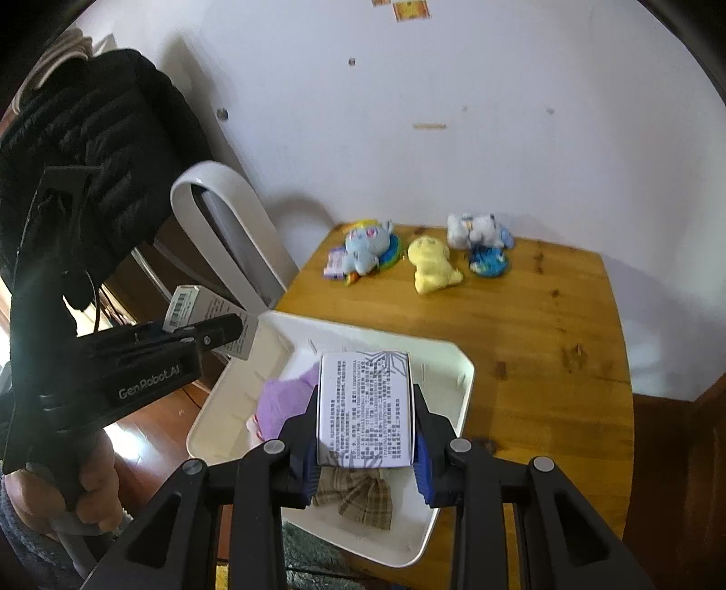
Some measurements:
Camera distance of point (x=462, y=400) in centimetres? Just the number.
31.8
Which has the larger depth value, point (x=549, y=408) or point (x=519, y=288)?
point (x=519, y=288)
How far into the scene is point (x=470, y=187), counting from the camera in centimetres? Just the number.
48.0
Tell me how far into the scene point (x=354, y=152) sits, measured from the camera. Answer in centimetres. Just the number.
51.7
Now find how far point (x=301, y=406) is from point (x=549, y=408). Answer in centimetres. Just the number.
32.2
